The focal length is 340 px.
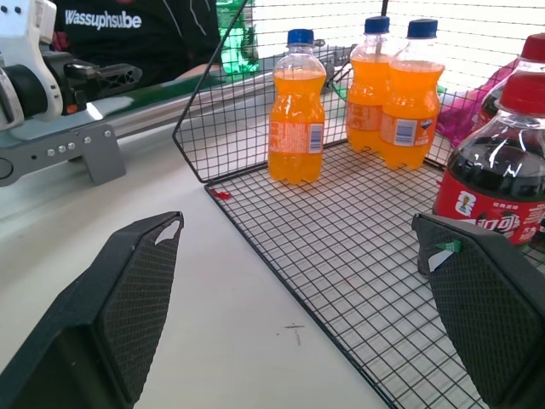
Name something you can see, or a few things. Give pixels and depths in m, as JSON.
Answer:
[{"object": "cola bottle", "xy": [492, 170], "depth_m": 0.191}]

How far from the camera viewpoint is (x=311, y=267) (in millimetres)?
285

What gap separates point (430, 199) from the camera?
357mm

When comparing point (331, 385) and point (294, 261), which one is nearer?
point (331, 385)

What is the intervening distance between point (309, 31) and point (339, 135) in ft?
0.58

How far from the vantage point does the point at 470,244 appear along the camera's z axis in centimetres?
7.3

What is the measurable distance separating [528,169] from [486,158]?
0.02 metres

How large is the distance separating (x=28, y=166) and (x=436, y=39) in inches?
17.18

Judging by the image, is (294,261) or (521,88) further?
(294,261)

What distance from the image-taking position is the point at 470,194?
0.20 metres

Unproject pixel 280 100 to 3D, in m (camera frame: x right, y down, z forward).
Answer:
(0.014, -0.108, 0.355)

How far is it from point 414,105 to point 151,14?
2.526ft

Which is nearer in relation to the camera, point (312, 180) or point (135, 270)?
point (135, 270)

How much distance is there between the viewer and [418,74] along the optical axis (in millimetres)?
341

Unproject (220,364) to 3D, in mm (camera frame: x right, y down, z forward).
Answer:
(-30, 105, 219)

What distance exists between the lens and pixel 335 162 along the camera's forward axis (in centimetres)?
43.3

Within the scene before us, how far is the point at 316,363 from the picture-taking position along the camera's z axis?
21.7 cm

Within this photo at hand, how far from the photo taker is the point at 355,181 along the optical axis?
393 millimetres
